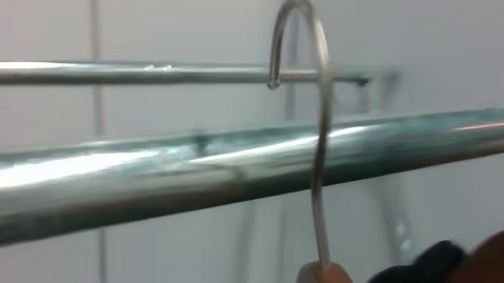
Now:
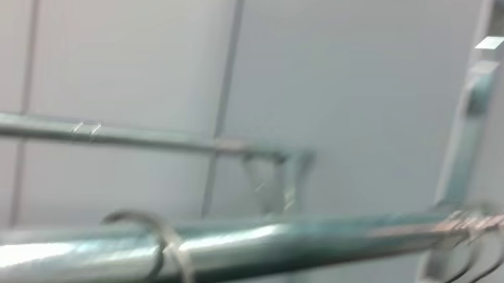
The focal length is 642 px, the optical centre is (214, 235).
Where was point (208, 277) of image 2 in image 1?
[304, 179]
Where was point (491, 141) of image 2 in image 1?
out of view
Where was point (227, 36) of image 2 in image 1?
out of view
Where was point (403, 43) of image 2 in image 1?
out of view
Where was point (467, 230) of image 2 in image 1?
out of view
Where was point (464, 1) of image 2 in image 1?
out of view
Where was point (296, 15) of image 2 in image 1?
out of view
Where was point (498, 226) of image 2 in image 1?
out of view
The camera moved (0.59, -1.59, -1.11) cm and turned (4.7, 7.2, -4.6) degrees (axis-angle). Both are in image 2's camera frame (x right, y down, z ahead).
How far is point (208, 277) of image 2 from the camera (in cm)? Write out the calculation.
Same point in image 1: (304, 179)
Lens distortion: small
Without the rotation = (304, 179) rotated by (-4.7, -7.2, 4.6) degrees = (225, 236)
Parallax in y = 236 − 277 = -41 px
Pixels from centre = 236 − 235 = 1 px
Depth = (focal length × move down − pixels from centre × move ahead) ÷ parallax = (642 × (-1.59) − 1 × (-1.11)) ÷ (-41) = (-1020.78 − (-1.11)) ÷ (-41) = -1019.67 ÷ (-41) = 24.9 cm
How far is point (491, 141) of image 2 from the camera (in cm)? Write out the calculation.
Same point in image 1: out of view, so can't triangulate
Depth ≈ 201.2 cm
